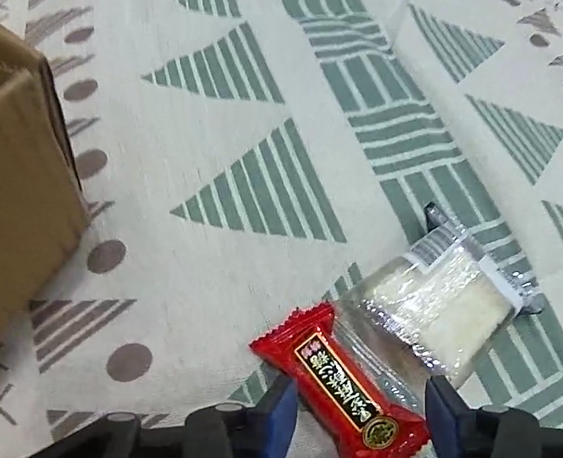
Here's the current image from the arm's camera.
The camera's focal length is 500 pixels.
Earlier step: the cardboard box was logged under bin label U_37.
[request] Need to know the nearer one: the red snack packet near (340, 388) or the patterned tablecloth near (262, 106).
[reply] the red snack packet
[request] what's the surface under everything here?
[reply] a patterned cloth
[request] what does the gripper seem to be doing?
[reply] picking up wrapped snacks
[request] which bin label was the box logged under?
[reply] The box was logged under bin label U_37.
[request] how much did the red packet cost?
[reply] Can't tell the price from a photo.
